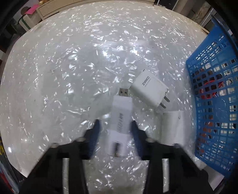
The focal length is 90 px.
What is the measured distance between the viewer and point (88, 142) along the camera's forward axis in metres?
0.075

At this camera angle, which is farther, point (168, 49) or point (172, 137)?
point (168, 49)

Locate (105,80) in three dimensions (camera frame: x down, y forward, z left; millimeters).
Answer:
(-29, 142, 17)

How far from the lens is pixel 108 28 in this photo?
0.519ft

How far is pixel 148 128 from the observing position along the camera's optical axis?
0.132 meters

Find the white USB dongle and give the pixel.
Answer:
(121,119)

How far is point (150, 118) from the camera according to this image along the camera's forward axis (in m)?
0.134

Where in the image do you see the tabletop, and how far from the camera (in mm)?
(59, 74), 141 mm

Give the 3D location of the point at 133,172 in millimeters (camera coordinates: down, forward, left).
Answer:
(127, 119, -28)

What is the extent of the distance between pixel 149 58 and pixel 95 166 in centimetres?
21.2

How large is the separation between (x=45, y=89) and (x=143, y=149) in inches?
7.26

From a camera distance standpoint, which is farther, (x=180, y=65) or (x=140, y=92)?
(x=180, y=65)

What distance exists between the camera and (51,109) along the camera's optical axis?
0.132 metres

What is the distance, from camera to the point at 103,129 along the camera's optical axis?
0.131 m

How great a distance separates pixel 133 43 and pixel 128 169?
22.9 cm

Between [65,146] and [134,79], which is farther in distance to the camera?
[134,79]

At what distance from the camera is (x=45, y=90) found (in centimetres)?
13.6

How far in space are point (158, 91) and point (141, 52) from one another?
0.283 feet

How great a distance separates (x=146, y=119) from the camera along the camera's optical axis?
134 mm
